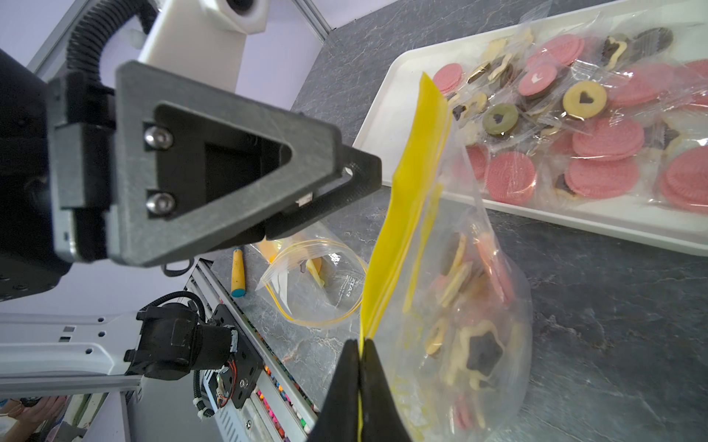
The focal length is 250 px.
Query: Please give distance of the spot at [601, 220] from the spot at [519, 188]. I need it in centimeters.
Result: 6.4
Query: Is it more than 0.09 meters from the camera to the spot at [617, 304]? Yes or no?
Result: Yes.
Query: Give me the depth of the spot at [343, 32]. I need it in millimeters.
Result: 672
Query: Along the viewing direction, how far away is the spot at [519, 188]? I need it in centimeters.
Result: 23.2
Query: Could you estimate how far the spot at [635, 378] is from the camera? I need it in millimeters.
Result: 170
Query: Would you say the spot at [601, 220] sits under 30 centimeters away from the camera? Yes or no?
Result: Yes.
